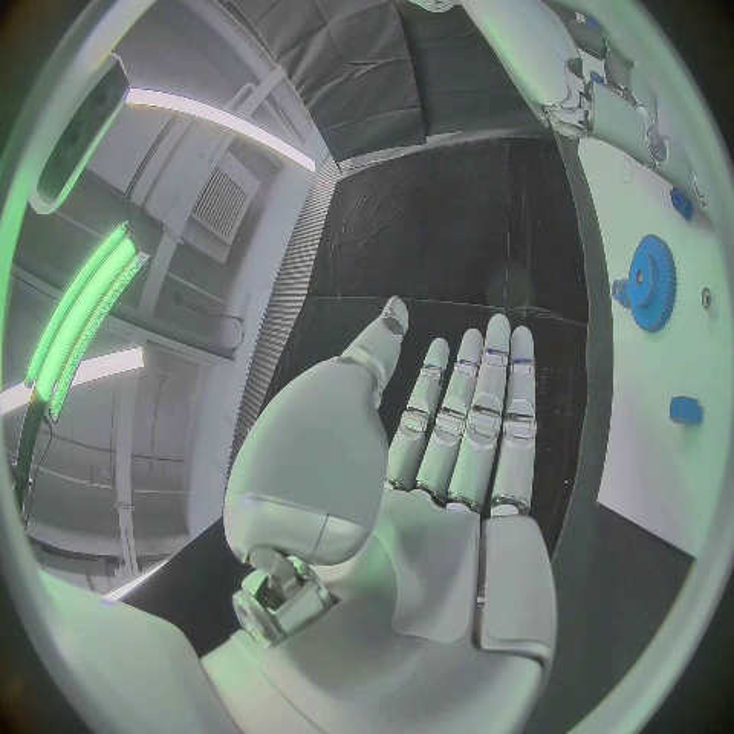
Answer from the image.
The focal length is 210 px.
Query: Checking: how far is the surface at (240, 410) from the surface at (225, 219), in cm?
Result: 165.6
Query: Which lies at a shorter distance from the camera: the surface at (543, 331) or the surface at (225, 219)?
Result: surface at (543, 331)
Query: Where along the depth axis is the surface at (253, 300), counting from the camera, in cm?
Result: 166.2
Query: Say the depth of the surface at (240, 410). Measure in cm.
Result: 147.6
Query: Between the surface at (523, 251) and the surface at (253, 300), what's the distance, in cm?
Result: 195.0
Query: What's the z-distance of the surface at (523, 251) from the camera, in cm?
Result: 54.9
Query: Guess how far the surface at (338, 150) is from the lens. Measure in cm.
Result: 105.5
